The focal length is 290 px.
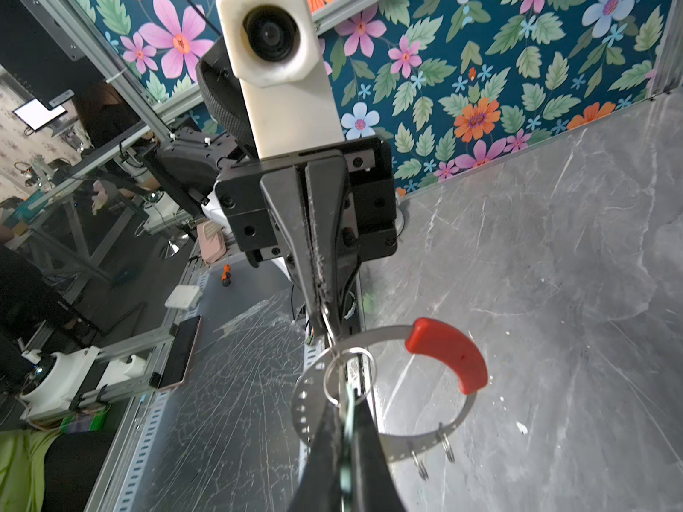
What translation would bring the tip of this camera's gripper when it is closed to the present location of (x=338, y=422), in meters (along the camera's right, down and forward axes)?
(-0.001, -0.005, -0.016)

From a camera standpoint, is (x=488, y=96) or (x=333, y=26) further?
(x=488, y=96)

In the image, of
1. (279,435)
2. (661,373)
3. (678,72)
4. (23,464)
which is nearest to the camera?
(661,373)

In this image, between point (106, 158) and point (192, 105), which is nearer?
point (192, 105)

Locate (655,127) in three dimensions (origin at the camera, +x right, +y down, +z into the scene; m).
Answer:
(0.601, -0.231, 0.535)

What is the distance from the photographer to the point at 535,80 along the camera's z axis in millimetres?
610

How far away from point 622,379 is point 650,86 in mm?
659

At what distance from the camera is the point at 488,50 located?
0.568m

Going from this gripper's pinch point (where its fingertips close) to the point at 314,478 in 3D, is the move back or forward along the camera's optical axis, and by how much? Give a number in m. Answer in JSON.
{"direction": "back", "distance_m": 0.032}

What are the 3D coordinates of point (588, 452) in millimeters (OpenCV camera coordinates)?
(279, 209, 329)

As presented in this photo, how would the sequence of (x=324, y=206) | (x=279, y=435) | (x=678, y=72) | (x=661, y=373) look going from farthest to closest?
(x=678, y=72), (x=279, y=435), (x=661, y=373), (x=324, y=206)

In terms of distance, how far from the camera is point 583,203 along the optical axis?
0.507m

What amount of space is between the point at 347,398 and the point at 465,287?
47.3 cm

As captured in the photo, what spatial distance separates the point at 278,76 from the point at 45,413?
1018 millimetres

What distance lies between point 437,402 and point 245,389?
0.355 m

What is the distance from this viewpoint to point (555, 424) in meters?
0.354

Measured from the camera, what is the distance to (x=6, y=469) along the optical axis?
682mm

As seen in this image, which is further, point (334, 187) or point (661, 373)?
point (661, 373)

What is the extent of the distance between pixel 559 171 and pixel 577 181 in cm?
4.2

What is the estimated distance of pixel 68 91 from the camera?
2.026 ft

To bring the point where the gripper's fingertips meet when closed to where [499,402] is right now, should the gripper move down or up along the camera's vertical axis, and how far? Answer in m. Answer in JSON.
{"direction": "down", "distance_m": 0.137}

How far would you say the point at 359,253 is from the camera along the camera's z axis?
0.177m

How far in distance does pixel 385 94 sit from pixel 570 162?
39.9cm

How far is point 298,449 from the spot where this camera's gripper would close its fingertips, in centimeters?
2.7

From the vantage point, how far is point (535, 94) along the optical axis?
0.630m

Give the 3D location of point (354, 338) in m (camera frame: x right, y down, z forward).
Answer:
(0.005, 0.030, 0.115)

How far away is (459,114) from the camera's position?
2.152 feet
